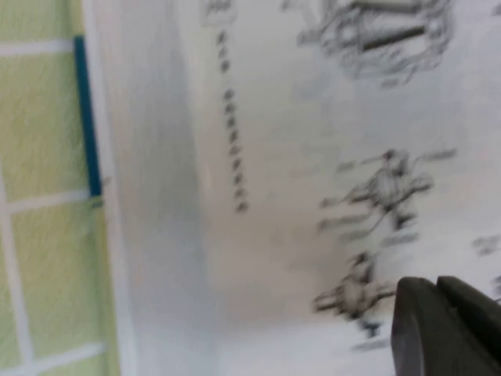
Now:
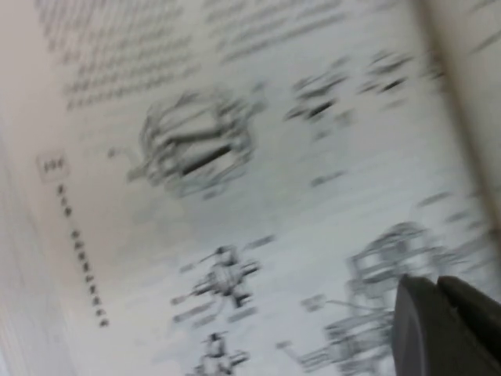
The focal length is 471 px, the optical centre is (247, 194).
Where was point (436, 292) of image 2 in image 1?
on the gripper
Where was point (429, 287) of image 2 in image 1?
on the gripper
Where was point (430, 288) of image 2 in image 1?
on the gripper
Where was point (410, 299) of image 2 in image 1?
on the gripper
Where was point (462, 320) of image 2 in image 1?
on the gripper
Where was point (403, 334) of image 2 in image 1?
on the gripper
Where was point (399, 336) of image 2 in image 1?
on the gripper
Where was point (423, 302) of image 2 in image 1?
on the gripper
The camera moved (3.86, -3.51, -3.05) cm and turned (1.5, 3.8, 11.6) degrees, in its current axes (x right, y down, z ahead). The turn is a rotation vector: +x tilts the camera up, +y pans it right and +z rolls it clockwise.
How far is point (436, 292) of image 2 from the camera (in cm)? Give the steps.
In image 1: it moves with the camera, so can't triangulate
Depth ~ 10.1 cm
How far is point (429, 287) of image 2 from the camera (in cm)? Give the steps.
In image 1: it moves with the camera, so can't triangulate
Depth ~ 10.3 cm
